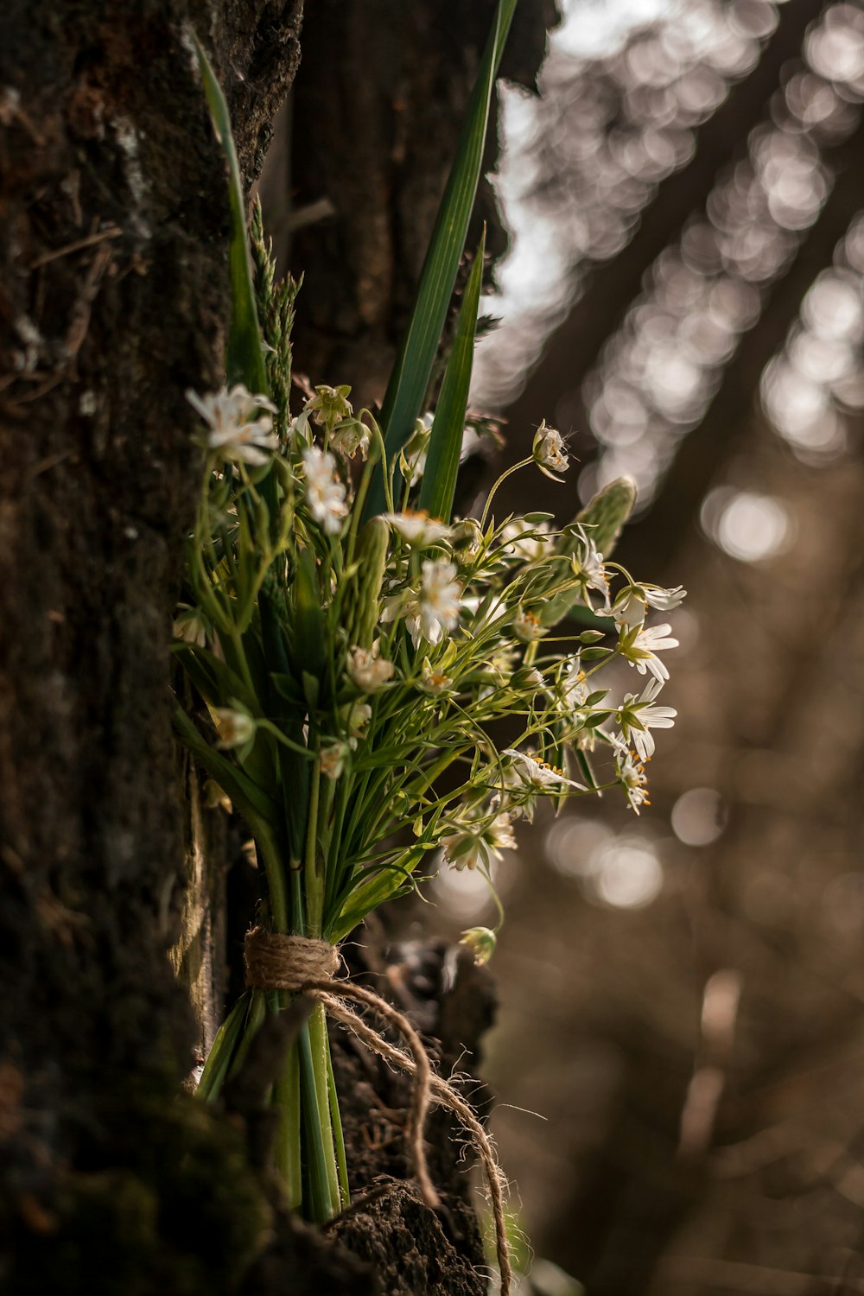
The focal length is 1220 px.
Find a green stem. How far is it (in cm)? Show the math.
Position in the image: (315, 1134)
Opposite edges: (315, 1007), (323, 1222)
Size in the image = √((323 − 315)² + (1222 − 1007)²) = 215 px
True size ≈ 5.0 cm
Depth = focal length × true size ÷ size in the image = 1220 × 5.0 ÷ 215 = 28.4 cm
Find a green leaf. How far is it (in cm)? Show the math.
Position in the image: (238, 250)
Opposite edges: (194, 38), (254, 393)
Size in the image = √((254 − 194)² + (393 − 38)²) = 360 px
True size ≈ 7.8 cm
Depth = focal length × true size ÷ size in the image = 1220 × 7.8 ÷ 360 = 26.4 cm
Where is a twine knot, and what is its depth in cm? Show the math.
Position in the image: (287, 961)
Opposite edges: (245, 956), (339, 963)
Size in the image = √((339 − 245)² + (963 − 956)²) = 94 px
True size ≈ 2.1 cm
Depth = focal length × true size ÷ size in the image = 1220 × 2.1 ÷ 94 = 27.3 cm
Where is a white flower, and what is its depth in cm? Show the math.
Position in the image: (238, 424)
Opposite edges: (187, 391), (269, 454)
Size in the image = √((269 − 187)² + (454 − 391)²) = 103 px
True size ≈ 2.0 cm
Depth = focal length × true size ÷ size in the image = 1220 × 2.0 ÷ 103 = 23.7 cm
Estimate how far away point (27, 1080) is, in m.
0.208
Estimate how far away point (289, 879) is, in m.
0.287
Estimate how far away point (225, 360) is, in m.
0.273
